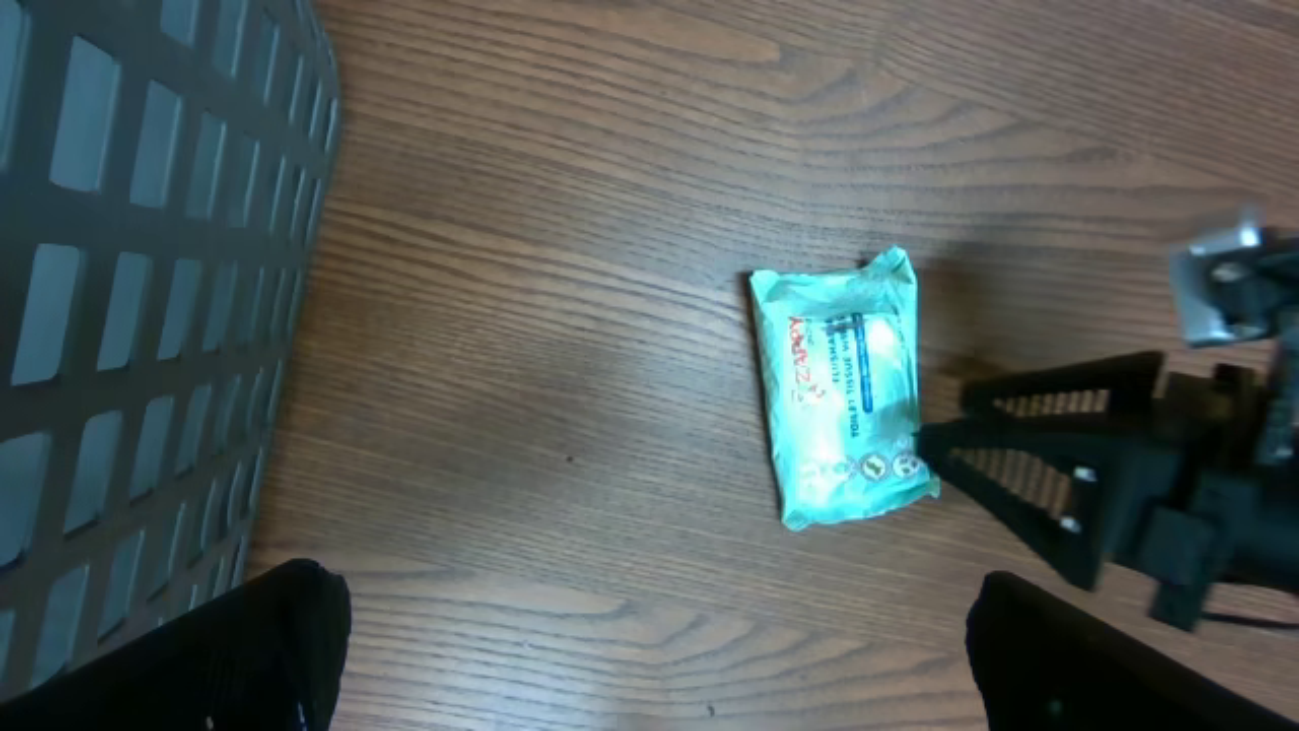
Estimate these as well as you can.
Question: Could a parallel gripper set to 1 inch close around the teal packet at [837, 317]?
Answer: nope

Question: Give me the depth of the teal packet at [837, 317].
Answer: 31.0 centimeters

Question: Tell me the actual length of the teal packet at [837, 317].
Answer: 12.0 centimeters

